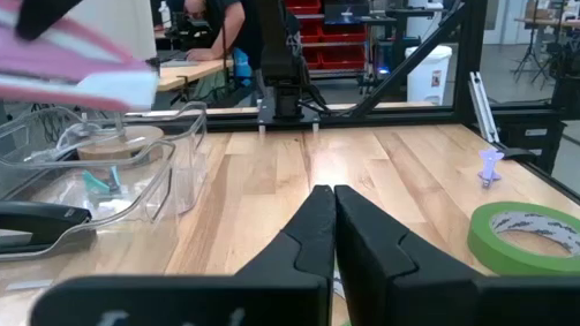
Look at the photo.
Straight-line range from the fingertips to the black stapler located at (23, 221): 42.7 cm.
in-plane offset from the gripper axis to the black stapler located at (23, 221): 31.0 cm to the left and 16.3 cm down.
